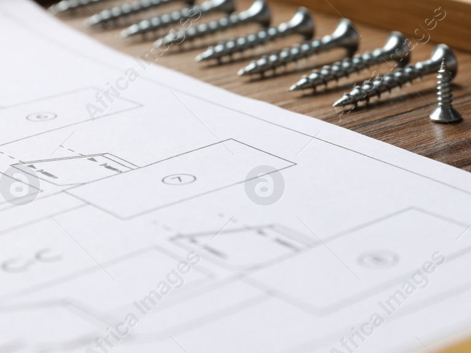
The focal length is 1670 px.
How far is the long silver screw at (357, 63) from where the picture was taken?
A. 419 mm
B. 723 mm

A

